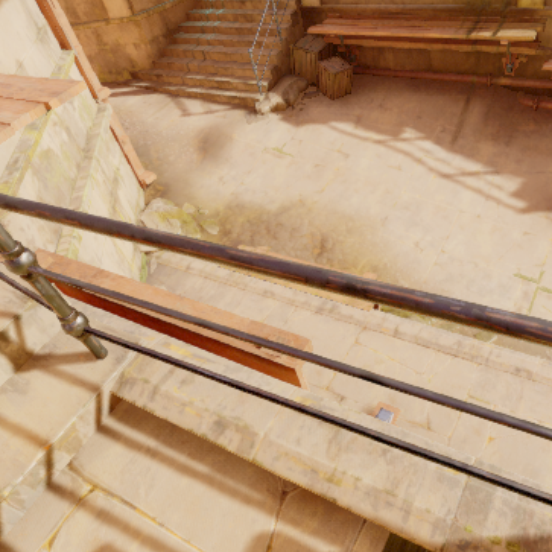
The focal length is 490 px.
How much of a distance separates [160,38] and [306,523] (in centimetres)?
1328

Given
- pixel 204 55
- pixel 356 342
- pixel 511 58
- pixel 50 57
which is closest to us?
pixel 356 342

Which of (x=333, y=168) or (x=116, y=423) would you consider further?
(x=333, y=168)

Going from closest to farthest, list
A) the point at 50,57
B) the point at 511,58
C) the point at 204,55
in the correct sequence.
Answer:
the point at 50,57 → the point at 511,58 → the point at 204,55

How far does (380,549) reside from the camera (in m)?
1.58

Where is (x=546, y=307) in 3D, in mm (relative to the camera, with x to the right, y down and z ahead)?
(4256, 502, 7127)

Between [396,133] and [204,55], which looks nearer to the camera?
[396,133]

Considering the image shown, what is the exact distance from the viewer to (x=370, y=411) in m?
5.67

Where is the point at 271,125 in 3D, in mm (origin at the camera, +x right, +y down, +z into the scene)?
(-23, -3254, 10799)

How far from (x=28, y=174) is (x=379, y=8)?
8020mm

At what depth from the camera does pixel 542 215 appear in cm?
833

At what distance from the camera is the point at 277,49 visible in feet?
37.0

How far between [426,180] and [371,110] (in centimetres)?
237

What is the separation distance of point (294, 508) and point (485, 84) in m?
10.6

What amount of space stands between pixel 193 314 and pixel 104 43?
1248 cm

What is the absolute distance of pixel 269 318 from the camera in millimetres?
7129

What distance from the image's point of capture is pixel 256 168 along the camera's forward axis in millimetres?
10169

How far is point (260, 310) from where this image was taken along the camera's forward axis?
728 centimetres

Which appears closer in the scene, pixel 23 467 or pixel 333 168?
pixel 23 467

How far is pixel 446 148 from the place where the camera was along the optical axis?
9.66m

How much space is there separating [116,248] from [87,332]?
5.86 m

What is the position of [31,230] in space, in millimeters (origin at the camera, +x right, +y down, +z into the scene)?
(-2550, -471, 5576)

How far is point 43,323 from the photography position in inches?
96.7
